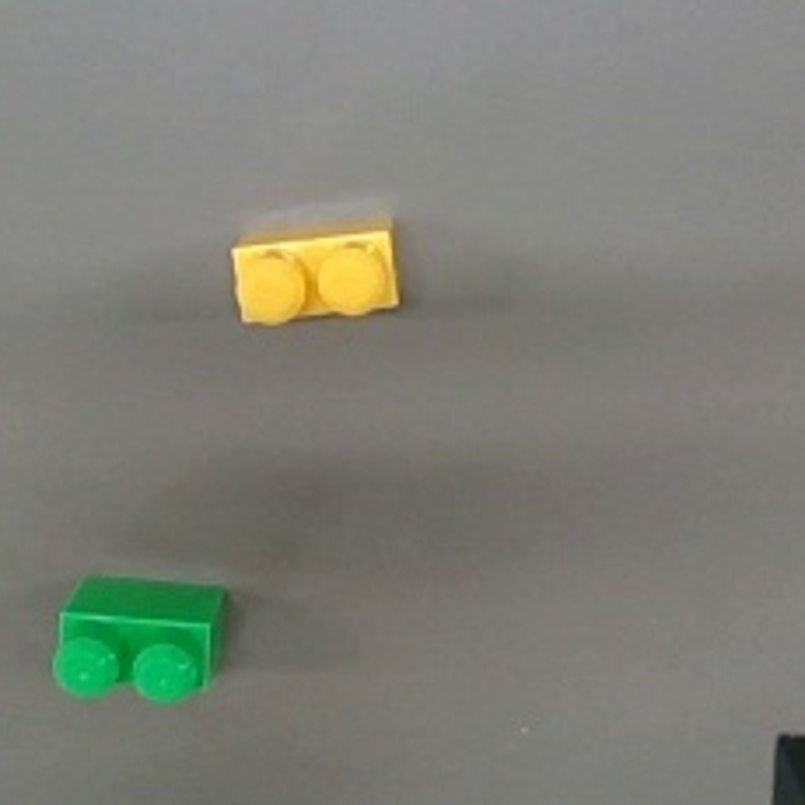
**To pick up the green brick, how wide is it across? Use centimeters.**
6.4 centimetres

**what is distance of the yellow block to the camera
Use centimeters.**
52.8 centimetres

